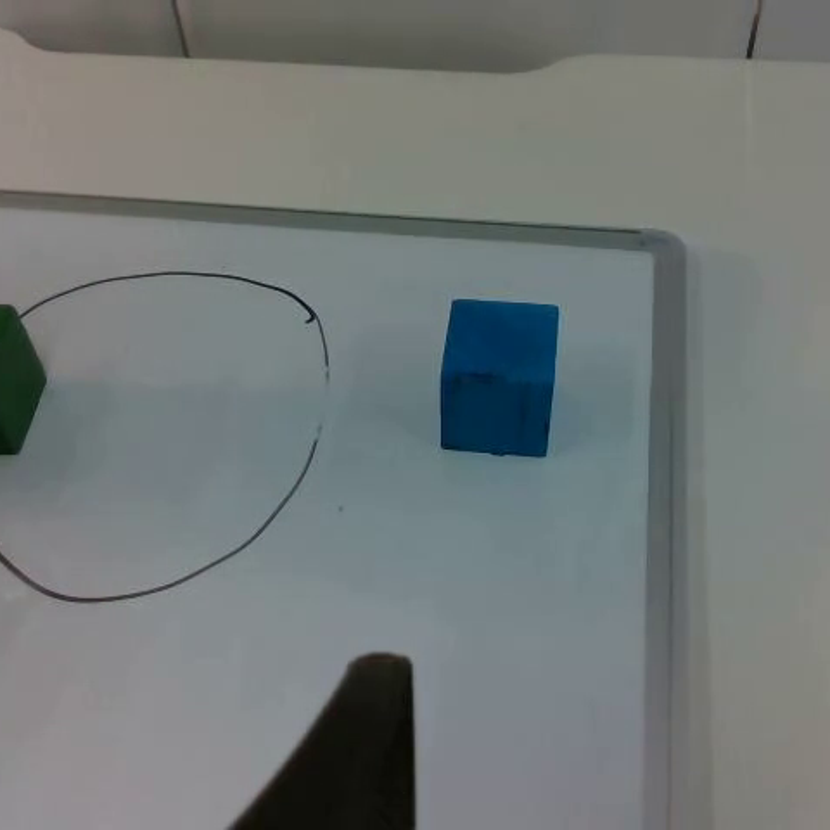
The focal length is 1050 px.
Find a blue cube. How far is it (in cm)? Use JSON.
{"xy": [502, 344], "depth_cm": 45.6}
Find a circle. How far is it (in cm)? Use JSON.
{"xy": [175, 431], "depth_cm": 49.6}
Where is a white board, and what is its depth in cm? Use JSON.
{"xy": [140, 713], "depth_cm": 40.3}
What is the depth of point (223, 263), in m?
0.575
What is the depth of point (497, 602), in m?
0.431
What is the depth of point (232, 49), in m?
0.771
